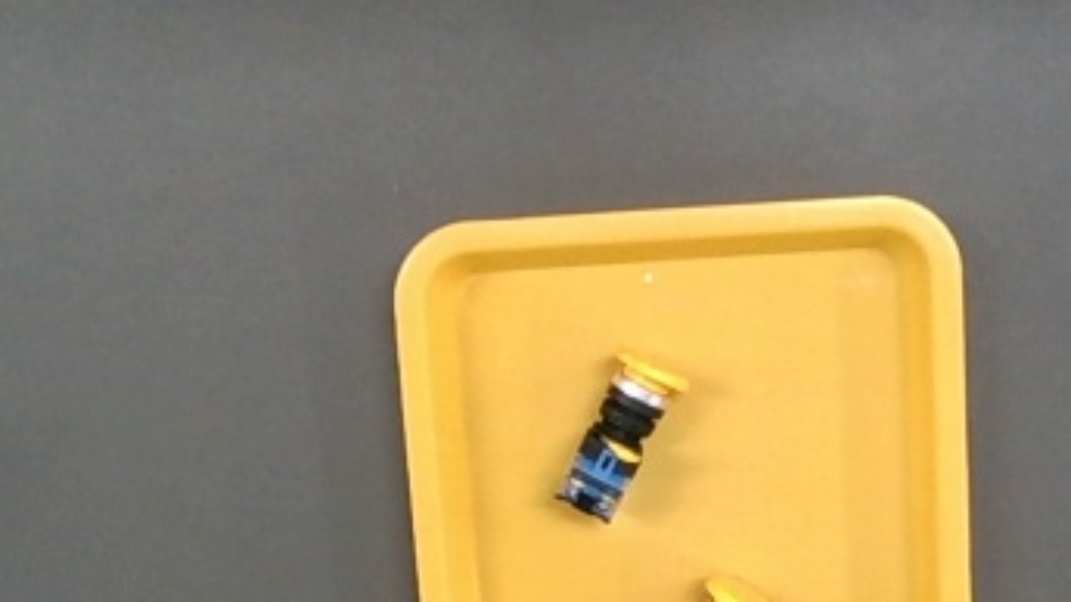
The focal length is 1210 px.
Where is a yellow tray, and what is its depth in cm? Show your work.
Location: (805, 476)
Edge pixels: (417, 563), (966, 531)
Span in the image = sqrt((966 - 417)^2 + (563 - 531)^2) = 550 px
Actual span: about 26.6 cm
Depth = focal length * actual span / span in the image = 1210 * 26.6 / 550 = 58.5 cm
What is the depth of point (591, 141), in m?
0.584
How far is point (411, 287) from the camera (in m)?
0.567
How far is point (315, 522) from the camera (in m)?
0.617
